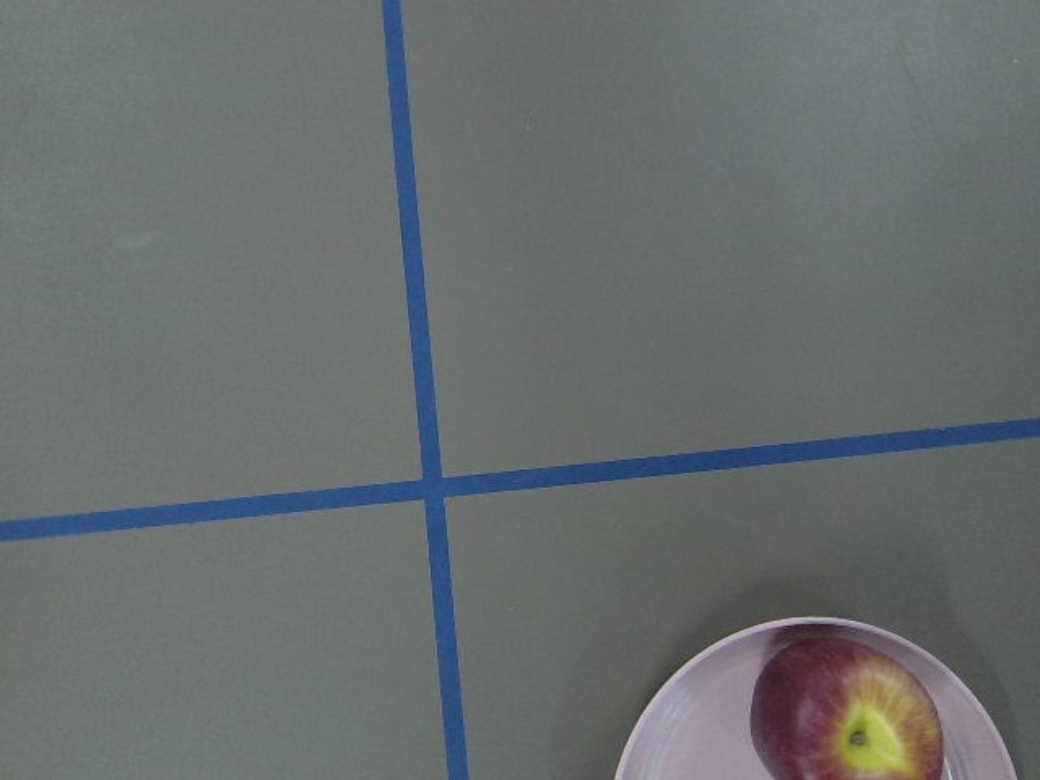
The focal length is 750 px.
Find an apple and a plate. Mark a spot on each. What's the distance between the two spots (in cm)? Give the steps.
Apple: at (844, 730), depth: about 31.7 cm
Plate: at (681, 743), depth: about 37.4 cm
Offset across the image: about 6.5 cm
Depth offset = 37.4 - 31.7 = 5.7 cm
Total distance = sqrt(offset across the image^2 + depth offset^2) = sqrt(6.5^2 + 5.7^2) = 8.6 cm
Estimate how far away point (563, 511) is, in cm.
39.2
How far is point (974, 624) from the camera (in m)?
0.39
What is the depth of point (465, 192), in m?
0.40
